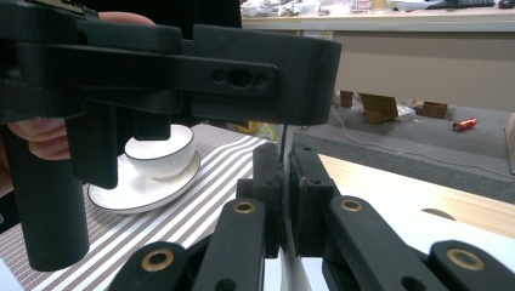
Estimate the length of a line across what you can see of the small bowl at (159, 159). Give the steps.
Physical size ~ 9.9 cm
Edges: (132, 164), (194, 144)
Size in pixels = sqrt((194 - 132)**2 + (164 - 144)**2) = 65 px
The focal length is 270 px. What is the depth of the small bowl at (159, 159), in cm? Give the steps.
Distance = focal length * physical size / size in pixels = 270 * 9.9 / 65 = 41.1 cm
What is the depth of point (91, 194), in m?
0.41
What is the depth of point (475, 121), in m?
1.75
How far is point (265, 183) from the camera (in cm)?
9.5
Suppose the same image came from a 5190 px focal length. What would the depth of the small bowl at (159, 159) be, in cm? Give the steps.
Distance = focal length * physical size / size in pixels = 5190 * 9.9 / 65 = 790.5 cm
